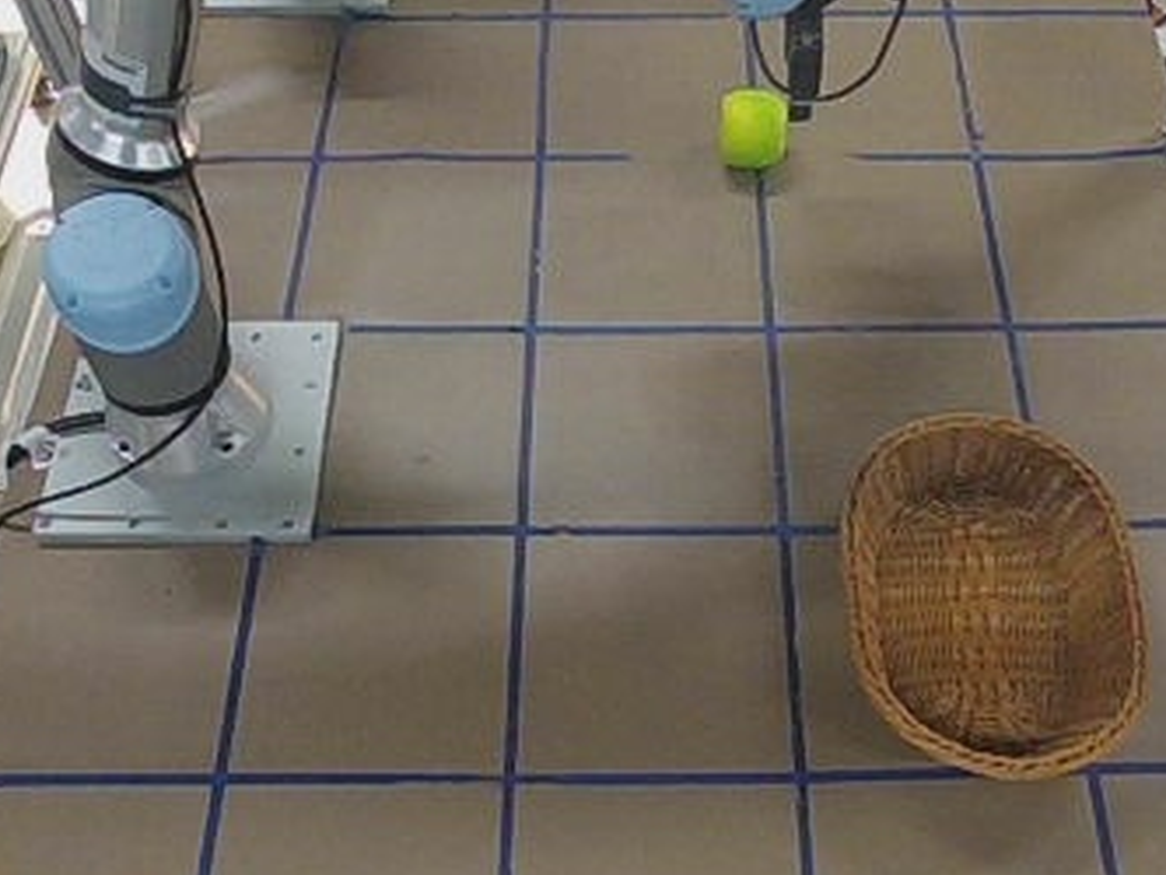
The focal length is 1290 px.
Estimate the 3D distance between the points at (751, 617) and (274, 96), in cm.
84.4
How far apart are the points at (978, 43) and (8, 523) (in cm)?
117.9
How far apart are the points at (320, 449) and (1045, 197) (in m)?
0.809
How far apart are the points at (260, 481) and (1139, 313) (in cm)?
88.0
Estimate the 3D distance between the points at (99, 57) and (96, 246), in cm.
14.4
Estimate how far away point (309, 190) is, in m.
1.396
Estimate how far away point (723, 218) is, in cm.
137.8
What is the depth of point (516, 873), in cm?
102.6
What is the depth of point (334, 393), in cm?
126.1
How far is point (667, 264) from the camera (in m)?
1.346
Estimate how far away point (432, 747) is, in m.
1.078
